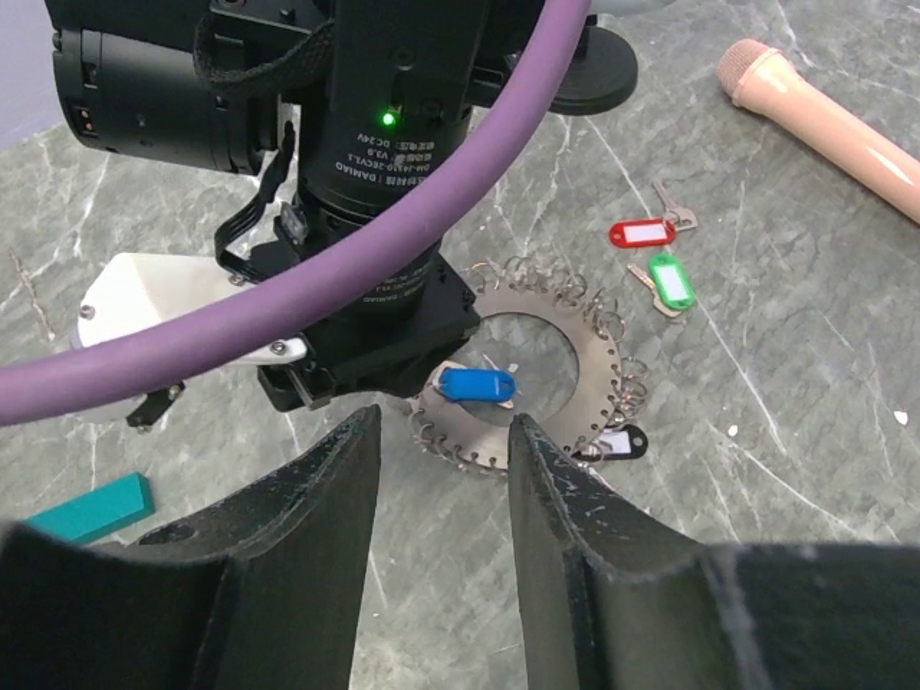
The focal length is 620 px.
<question>To approach the red-tagged key at (x=634, y=233) from the side away from the blue-tagged key at (x=465, y=384), do I come in from the right or left, in the camera view?
(A) right (B) left</question>
<answer>(A) right</answer>
<question>If a rail moved the gripper sideways until it reached the red-tagged key at (x=634, y=233), would it carry the gripper left or right in the camera image?
(A) right (B) left</question>
<answer>(A) right</answer>
<question>If this photo were flipped upside down, would the red-tagged key at (x=634, y=233) appear below the teal block at (x=118, y=503)?
(A) no (B) yes</question>
<answer>(B) yes</answer>
<question>In this photo, which edge of the blue-tagged key at (x=465, y=384) faces toward the teal block at (x=118, y=503): right or left?
(A) left (B) right</question>
<answer>(A) left</answer>
<question>If the items were listed from top to bottom as they appear in the image, would the blue-tagged key at (x=465, y=384) come after the teal block at (x=118, y=503)?
(A) no (B) yes</question>
<answer>(A) no</answer>
